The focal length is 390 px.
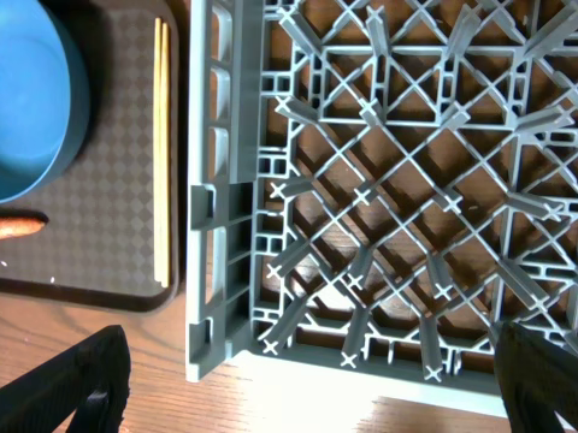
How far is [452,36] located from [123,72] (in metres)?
0.288

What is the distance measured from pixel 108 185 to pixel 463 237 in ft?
1.078

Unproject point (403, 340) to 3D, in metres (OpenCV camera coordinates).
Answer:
(0.096, 0.104, 0.319)

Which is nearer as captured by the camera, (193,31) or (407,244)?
(193,31)

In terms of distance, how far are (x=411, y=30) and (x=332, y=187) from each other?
0.443ft

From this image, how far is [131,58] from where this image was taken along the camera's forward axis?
1.202ft

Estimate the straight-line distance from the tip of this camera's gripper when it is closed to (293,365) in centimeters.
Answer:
25.6

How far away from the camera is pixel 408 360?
0.330 metres

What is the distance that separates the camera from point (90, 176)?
0.397 metres

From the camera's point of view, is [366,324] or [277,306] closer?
[366,324]

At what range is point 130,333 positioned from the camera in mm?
416

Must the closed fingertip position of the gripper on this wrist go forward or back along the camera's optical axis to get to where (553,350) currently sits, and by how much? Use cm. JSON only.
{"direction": "back", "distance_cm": 2.0}

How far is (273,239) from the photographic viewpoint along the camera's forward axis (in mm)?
341

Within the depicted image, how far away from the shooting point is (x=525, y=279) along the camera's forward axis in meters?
0.255

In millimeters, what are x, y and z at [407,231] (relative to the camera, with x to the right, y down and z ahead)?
(94, 12, 302)

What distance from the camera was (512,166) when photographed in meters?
0.278

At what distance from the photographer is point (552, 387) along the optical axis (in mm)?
74

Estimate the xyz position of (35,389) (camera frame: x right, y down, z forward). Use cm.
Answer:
(-4.2, 2.9, 6.8)

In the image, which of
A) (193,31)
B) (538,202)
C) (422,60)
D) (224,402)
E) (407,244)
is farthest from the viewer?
(224,402)

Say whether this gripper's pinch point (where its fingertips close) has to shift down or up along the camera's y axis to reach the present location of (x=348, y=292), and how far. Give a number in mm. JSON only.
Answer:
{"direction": "down", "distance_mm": 32}

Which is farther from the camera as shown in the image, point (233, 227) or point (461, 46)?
point (233, 227)

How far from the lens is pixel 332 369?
324 mm

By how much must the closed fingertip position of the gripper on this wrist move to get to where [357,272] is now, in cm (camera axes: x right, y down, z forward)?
(3.8, 0.2, 15.9)

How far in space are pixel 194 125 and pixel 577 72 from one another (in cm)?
26.8

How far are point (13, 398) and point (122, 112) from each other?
35.6 cm

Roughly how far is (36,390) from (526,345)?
0.096 m

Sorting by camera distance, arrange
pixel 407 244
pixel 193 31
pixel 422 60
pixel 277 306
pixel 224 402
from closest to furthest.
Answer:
pixel 193 31 < pixel 422 60 < pixel 407 244 < pixel 277 306 < pixel 224 402
